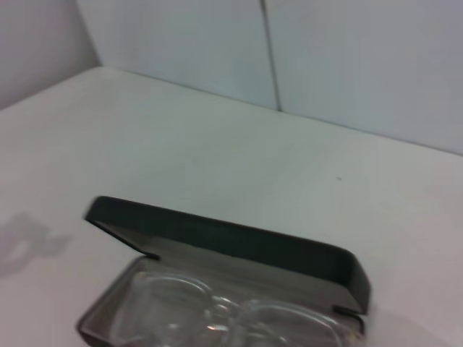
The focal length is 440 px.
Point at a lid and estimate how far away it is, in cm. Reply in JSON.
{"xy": [147, 228], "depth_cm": 23.7}
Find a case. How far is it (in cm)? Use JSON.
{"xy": [214, 283], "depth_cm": 27.9}
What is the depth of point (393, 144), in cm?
39.1
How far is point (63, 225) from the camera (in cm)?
38.8
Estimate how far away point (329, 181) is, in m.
0.37
